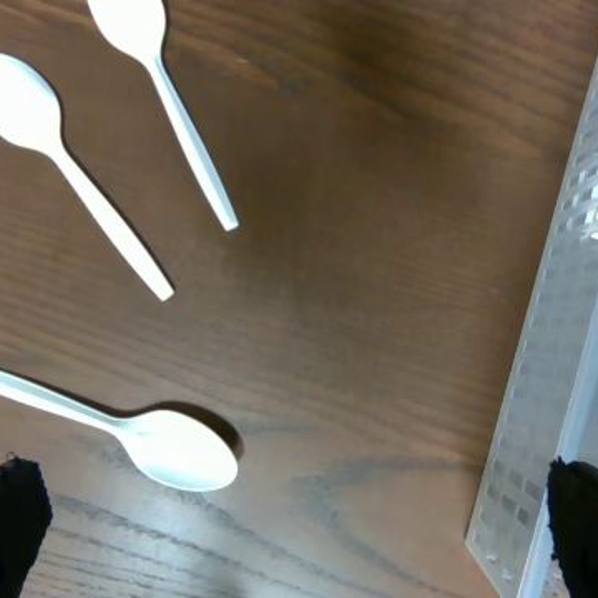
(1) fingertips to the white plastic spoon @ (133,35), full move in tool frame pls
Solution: Shift 3.4 in left, 2.9 in up and 10.2 in forward.
